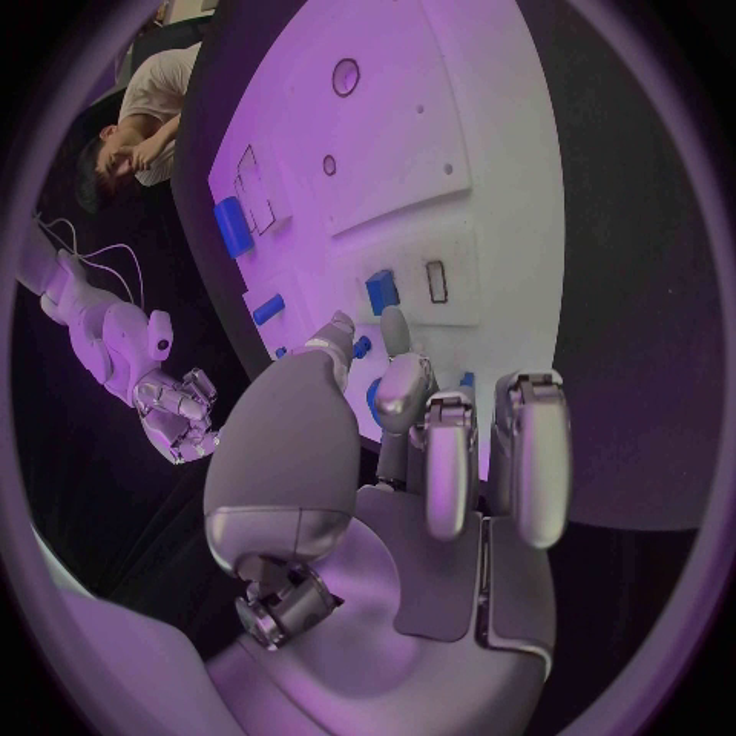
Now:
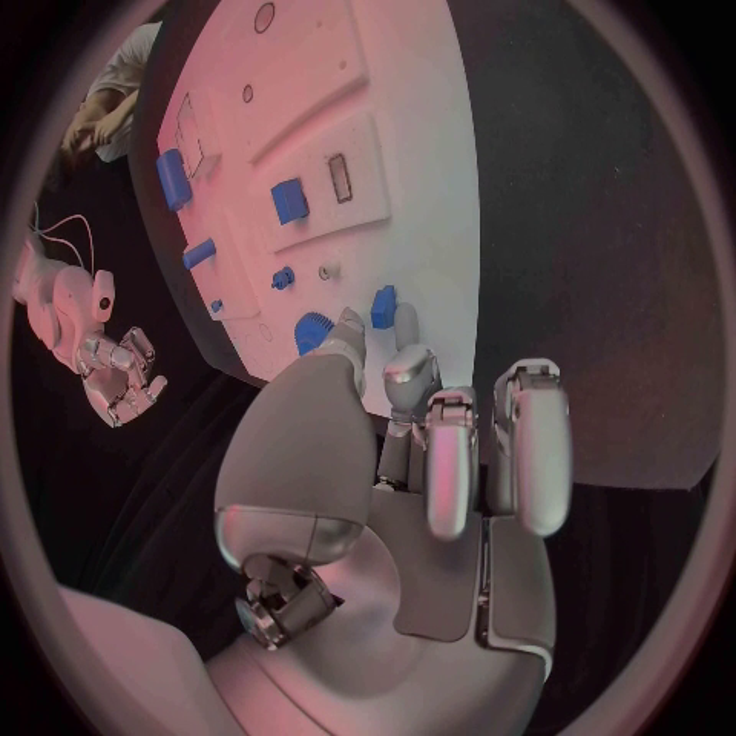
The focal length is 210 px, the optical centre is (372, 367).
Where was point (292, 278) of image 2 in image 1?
[369, 347]
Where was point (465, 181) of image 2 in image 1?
[549, 304]
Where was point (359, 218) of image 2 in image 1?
[452, 321]
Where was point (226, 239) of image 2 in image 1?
[297, 300]
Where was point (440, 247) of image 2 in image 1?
[520, 353]
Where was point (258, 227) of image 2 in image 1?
[337, 298]
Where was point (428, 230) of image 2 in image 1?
[512, 339]
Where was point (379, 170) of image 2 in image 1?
[476, 284]
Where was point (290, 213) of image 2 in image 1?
[386, 309]
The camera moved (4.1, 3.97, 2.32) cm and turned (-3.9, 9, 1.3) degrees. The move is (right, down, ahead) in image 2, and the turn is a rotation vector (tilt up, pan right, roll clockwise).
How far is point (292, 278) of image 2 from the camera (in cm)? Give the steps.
In image 1: (369, 347)
Lens distortion: too large to triangulate
Depth by eye ≈ 18.1 cm
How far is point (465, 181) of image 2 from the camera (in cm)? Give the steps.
In image 1: (549, 304)
Lens distortion: too large to triangulate
Depth by eye ≈ 9.0 cm
